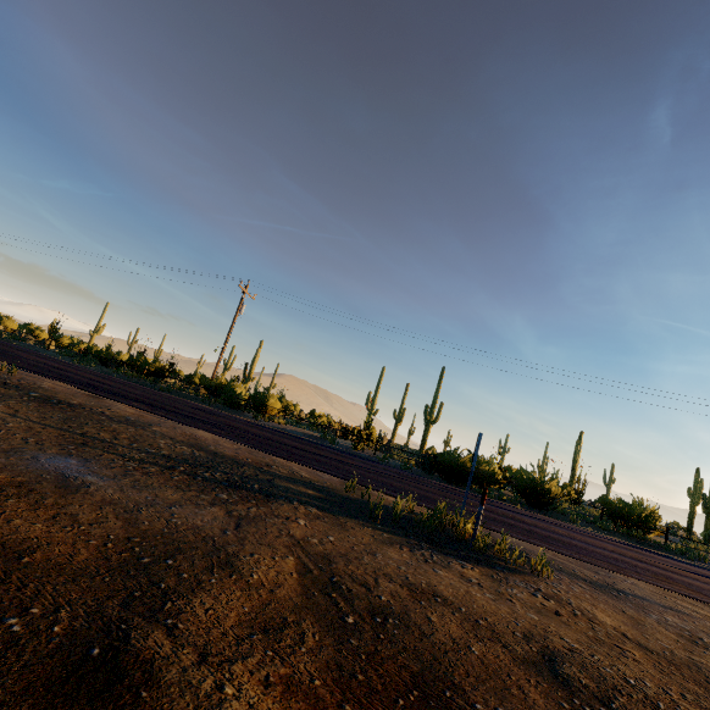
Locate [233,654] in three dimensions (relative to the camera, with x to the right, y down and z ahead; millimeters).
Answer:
(-684, 1678, 2172)

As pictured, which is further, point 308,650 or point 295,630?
point 295,630

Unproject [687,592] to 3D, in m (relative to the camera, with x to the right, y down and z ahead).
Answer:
(6.42, 4.63, 7.89)

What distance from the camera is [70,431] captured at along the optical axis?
591 centimetres

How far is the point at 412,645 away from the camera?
2909 mm

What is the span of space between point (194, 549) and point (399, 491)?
7035mm

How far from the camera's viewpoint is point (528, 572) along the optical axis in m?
5.79

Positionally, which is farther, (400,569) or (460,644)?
(400,569)

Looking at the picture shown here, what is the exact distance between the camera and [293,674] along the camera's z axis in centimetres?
220

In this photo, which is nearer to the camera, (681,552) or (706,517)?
(681,552)

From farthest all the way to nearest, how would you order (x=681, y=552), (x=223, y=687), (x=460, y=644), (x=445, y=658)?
(x=681, y=552)
(x=460, y=644)
(x=445, y=658)
(x=223, y=687)

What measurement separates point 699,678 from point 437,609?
2782 millimetres

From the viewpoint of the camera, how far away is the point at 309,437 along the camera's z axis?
799 inches

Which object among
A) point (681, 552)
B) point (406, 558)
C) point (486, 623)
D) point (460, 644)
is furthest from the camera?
point (681, 552)

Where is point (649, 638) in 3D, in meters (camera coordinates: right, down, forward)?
(3.39, 3.29, 4.69)

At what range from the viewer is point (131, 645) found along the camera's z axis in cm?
197

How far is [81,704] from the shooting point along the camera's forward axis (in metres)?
1.61

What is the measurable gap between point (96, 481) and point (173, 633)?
2.65m

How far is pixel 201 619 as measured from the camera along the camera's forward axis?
2397 mm

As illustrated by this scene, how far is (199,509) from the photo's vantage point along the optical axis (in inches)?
167

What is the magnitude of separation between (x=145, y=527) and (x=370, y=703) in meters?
2.34

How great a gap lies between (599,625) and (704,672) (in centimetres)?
91

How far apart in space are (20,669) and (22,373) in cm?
1149
